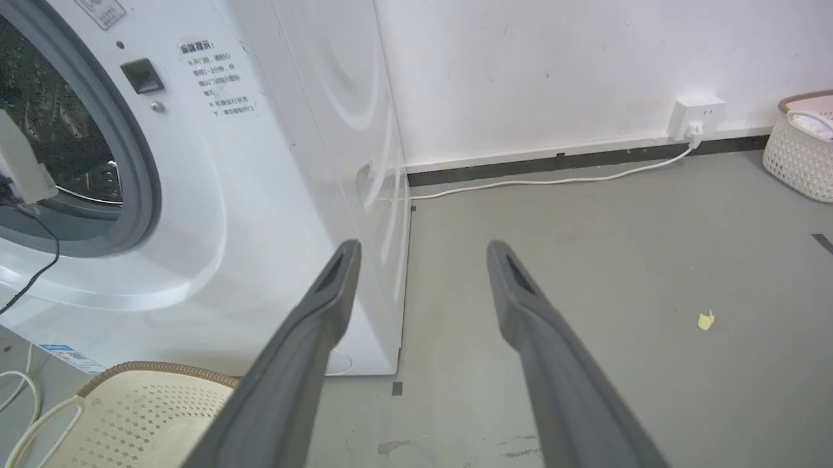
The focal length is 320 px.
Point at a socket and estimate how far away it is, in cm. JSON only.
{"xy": [698, 109], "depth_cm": 68.6}
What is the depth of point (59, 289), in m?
0.40
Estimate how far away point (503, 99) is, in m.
0.71
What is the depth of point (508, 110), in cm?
73.2
